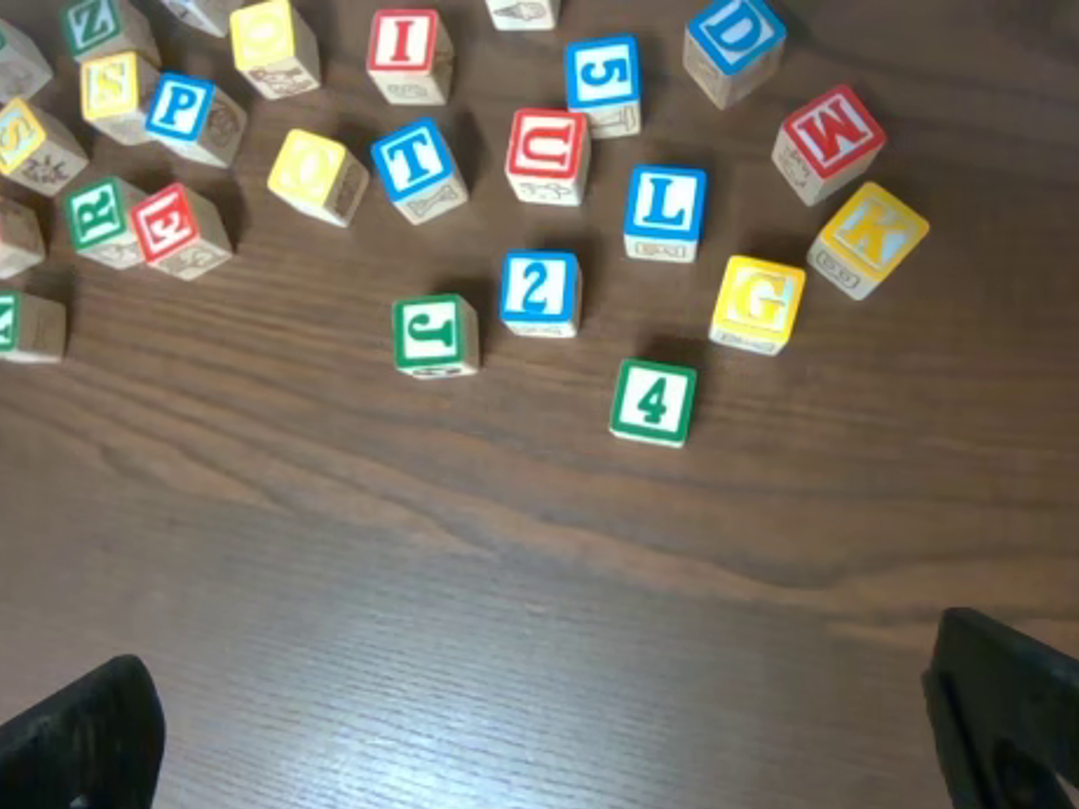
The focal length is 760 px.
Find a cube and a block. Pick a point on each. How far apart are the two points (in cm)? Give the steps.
Cube: at (669, 188), depth ≈ 31.0 cm
Block: at (871, 235), depth ≈ 29.4 cm
Difference in the image plane ≈ 7.9 cm
Depth difference = 31.0 − 29.4 = 1.6 cm
Straight-line distance = √(difference in the image plane² + depth difference²) = √(7.9² + 1.6²) = 8.1 cm
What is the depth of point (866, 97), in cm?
33.0
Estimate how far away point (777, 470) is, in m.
0.322
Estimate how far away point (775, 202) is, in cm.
33.2
